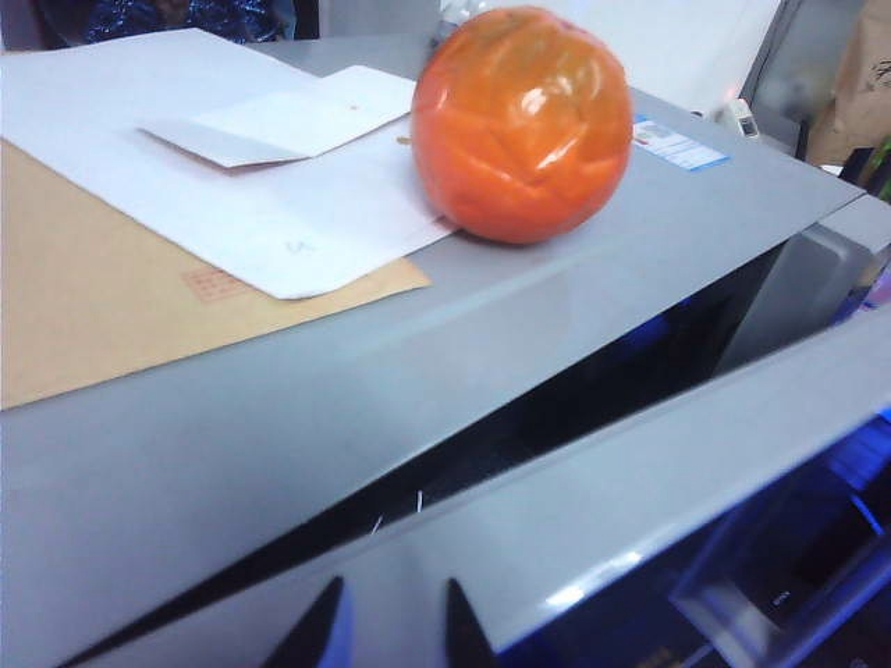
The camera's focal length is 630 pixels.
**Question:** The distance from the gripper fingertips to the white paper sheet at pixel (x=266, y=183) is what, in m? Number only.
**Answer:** 0.176

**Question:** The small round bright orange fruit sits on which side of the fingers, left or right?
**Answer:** right

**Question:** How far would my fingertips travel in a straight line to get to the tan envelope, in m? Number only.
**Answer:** 0.123

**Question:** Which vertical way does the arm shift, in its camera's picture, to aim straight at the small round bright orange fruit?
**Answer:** up

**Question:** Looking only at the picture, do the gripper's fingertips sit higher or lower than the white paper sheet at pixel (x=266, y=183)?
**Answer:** lower

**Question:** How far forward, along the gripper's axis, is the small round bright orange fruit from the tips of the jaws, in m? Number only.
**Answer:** 0.129

